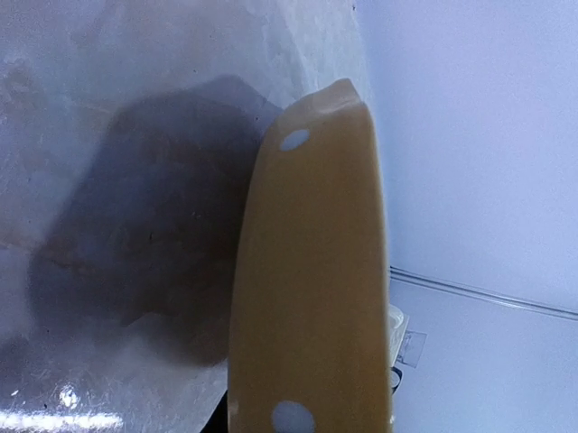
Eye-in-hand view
- the surface at (144,260) z-depth: 10 cm
- depth to the surface at (442,401): 80 cm
- distance camera to the surface at (434,262): 83 cm
- the surface at (429,290) camera depth: 97 cm
- spatial distance the surface at (429,290) to the surface at (442,401): 37 cm
- camera range to the surface at (461,22): 21 cm
